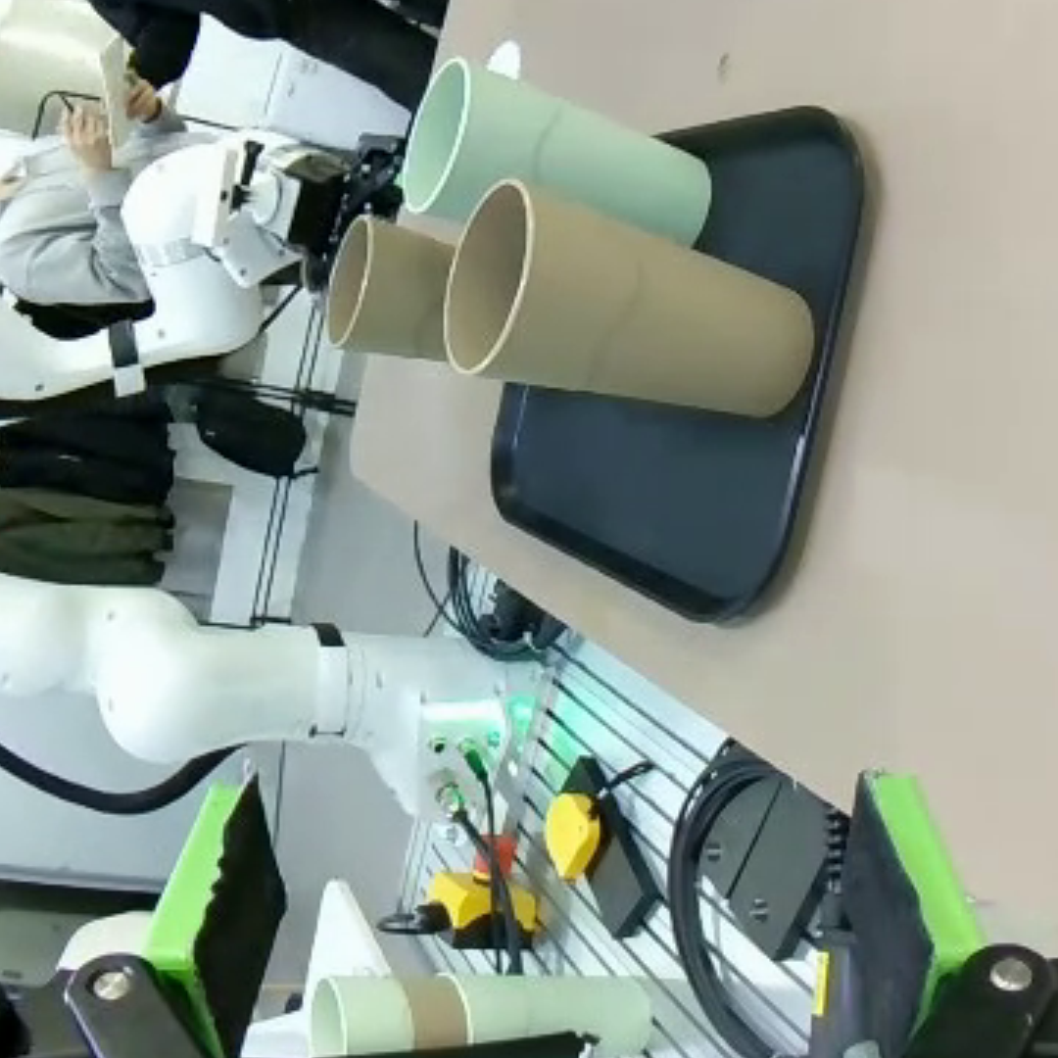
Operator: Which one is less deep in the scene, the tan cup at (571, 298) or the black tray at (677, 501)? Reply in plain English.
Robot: When the tan cup at (571, 298) and the black tray at (677, 501) are compared by distance to the camera, the closer is the tan cup.
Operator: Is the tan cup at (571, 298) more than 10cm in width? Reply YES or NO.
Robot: NO
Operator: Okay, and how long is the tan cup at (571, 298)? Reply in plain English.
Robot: The maximum extent of the tan cup at (571, 298) is roughly 6.8in.
